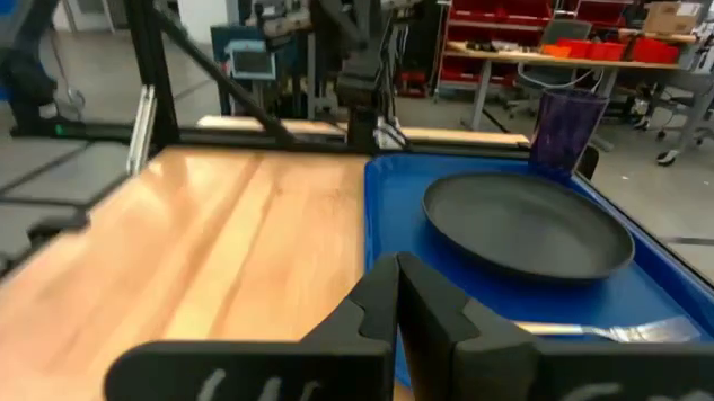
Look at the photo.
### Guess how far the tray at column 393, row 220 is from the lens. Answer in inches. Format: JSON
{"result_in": 19.7}

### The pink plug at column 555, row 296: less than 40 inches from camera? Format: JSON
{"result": null}

